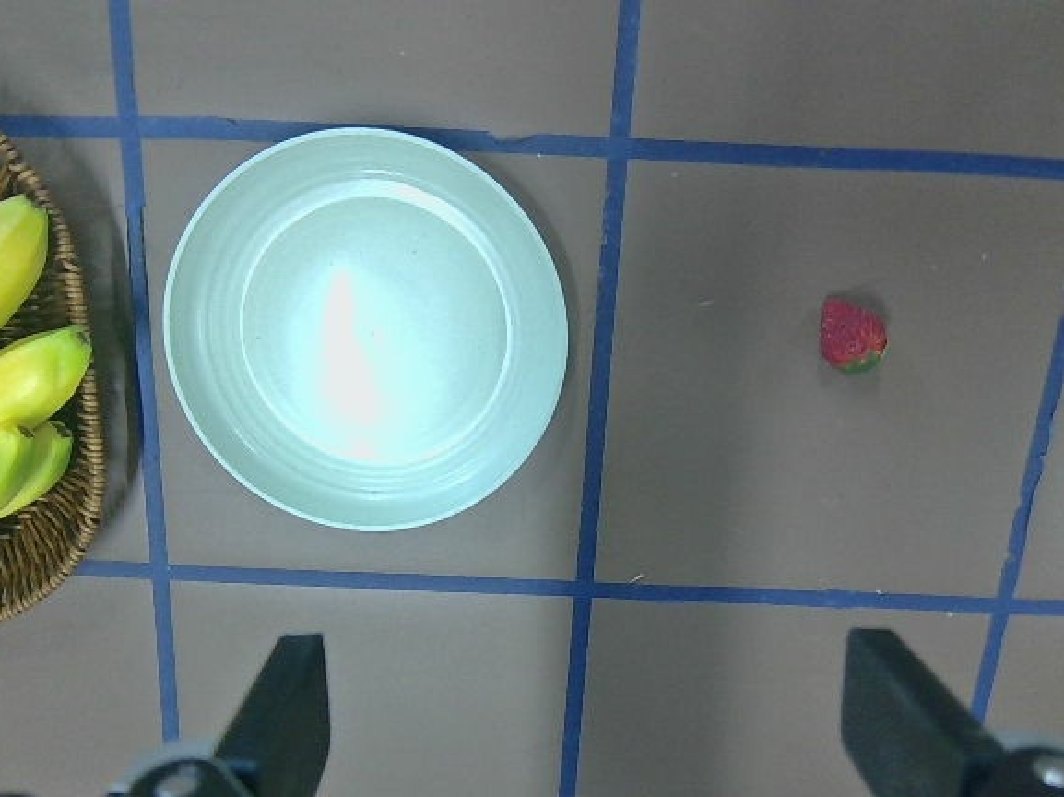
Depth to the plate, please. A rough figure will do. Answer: Roughly 0.44 metres.
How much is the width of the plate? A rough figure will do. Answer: Roughly 0.20 metres.
